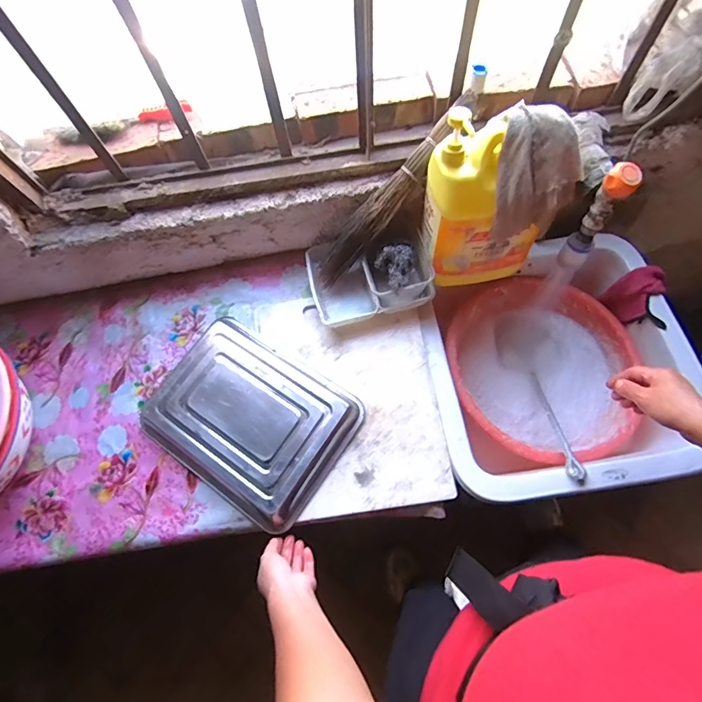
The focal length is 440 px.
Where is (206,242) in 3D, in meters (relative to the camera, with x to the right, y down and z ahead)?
(-0.267, -0.200, 0.812)

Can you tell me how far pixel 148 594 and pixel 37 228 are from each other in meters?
1.08

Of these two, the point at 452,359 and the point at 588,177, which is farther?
the point at 452,359

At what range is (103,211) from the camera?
760mm

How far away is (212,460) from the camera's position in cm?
70.1

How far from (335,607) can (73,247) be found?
3.400ft

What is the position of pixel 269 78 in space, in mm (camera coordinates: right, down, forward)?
(-116, -387, 623)

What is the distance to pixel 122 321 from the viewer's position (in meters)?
0.85

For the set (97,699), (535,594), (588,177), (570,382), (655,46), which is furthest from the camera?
(97,699)

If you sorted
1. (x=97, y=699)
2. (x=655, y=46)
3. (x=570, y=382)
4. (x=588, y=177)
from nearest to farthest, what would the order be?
(x=588, y=177) → (x=655, y=46) → (x=570, y=382) → (x=97, y=699)

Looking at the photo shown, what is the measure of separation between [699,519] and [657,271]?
79.6 centimetres

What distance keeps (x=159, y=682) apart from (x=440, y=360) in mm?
1285

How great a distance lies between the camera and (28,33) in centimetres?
66.0

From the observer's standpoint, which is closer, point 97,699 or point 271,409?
point 271,409

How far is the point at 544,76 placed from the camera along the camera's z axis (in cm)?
68.6

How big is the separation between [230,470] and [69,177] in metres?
0.56

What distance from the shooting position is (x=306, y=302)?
82.9 cm

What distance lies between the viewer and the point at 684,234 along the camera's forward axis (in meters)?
1.03

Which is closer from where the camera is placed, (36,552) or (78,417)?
(36,552)

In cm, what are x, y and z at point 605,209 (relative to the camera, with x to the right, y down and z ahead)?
(35.8, -19.8, 61.7)

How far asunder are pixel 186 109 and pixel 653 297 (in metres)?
0.88

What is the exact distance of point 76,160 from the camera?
2.407 ft

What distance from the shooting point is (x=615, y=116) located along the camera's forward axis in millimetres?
708
